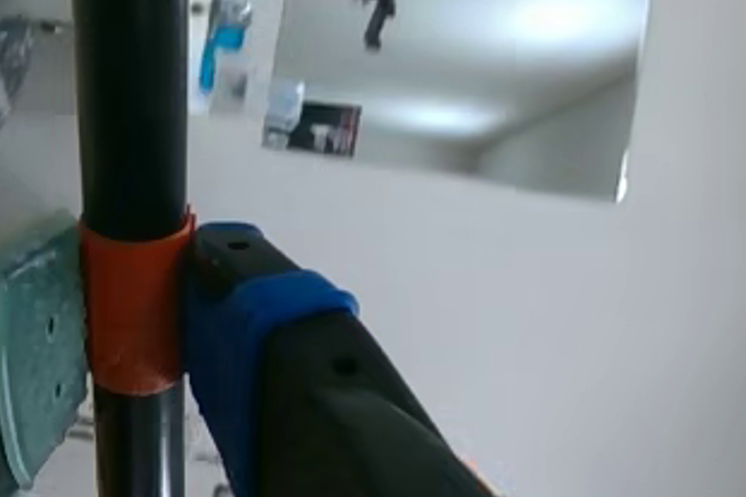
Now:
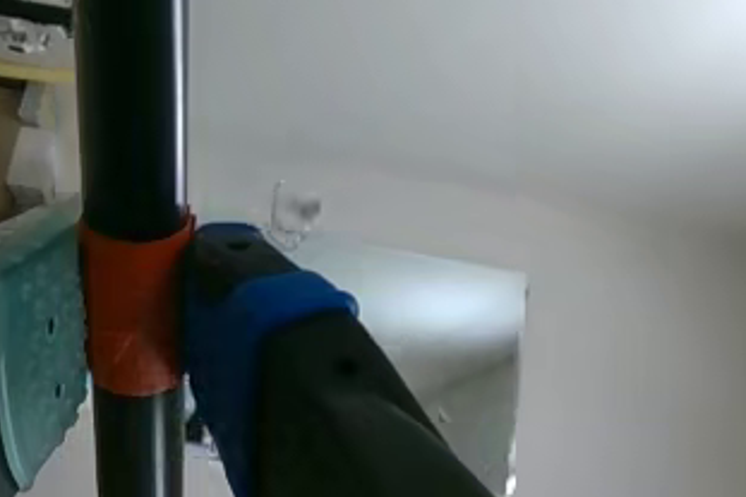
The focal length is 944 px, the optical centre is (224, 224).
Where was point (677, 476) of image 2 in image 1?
out of view
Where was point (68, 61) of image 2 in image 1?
out of view
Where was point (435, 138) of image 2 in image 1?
out of view
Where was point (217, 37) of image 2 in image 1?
out of view
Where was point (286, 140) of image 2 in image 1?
out of view
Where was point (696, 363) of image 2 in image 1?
out of view
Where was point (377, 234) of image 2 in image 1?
out of view
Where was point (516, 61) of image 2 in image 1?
out of view
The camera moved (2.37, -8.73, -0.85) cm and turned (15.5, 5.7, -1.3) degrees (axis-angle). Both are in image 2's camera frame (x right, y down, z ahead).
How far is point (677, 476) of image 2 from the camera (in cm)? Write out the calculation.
Match in image 1: out of view, so can't triangulate
Depth by eye ≈ 243.6 cm
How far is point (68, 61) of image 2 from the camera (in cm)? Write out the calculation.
Match in image 1: out of view, so can't triangulate
Depth by eye ≈ 228.3 cm
